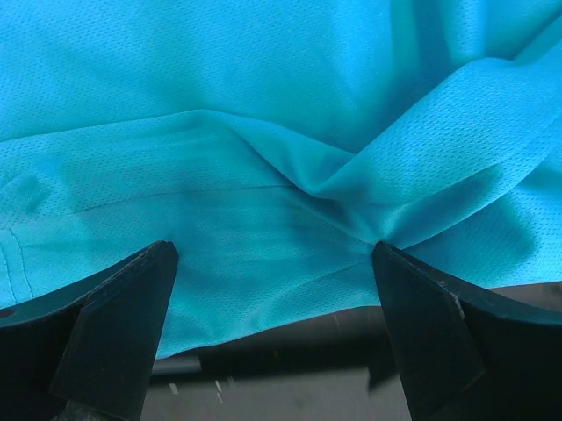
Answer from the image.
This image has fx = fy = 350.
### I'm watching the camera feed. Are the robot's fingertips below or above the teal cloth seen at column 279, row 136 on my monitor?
below

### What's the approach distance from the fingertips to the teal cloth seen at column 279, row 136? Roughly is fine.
3 cm

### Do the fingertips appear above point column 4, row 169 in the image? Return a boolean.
false

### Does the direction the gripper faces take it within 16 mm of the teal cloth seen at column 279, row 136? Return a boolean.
false

